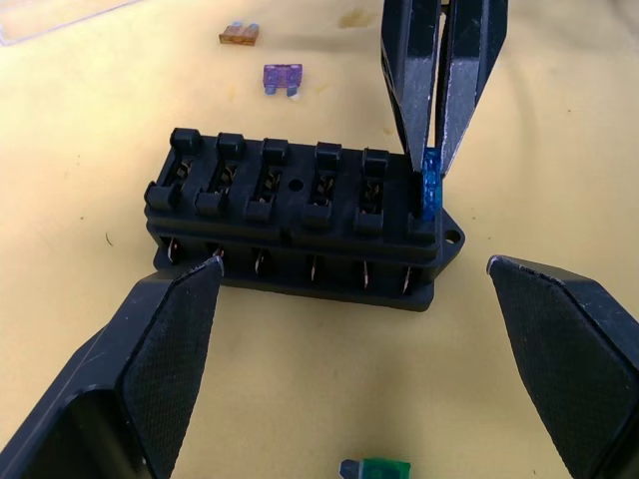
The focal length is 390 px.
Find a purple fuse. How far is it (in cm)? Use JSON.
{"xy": [278, 75], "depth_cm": 19.9}
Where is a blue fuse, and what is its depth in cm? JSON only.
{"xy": [431, 165], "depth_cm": 11.5}
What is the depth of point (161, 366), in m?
0.066
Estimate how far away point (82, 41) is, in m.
0.226
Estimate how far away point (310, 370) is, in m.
0.127
